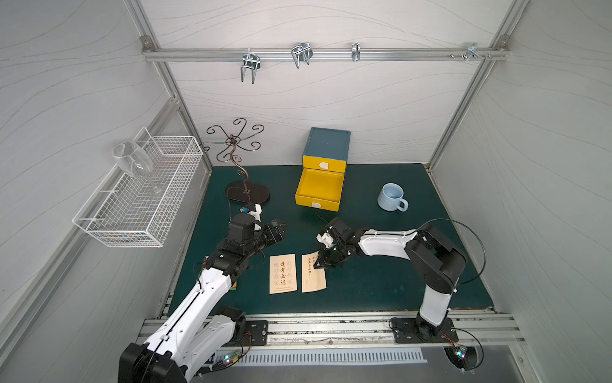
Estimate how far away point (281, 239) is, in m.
0.709
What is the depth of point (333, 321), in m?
0.786
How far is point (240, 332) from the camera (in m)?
0.663
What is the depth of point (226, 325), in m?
0.606
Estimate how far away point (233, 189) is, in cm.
111.9
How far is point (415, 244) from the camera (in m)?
0.511
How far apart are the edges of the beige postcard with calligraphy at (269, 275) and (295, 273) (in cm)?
9.8
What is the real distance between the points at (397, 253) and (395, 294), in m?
0.359
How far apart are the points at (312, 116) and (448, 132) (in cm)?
63.9
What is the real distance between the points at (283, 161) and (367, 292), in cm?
75.1
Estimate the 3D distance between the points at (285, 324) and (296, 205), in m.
0.444
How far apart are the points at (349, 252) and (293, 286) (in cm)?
28.6
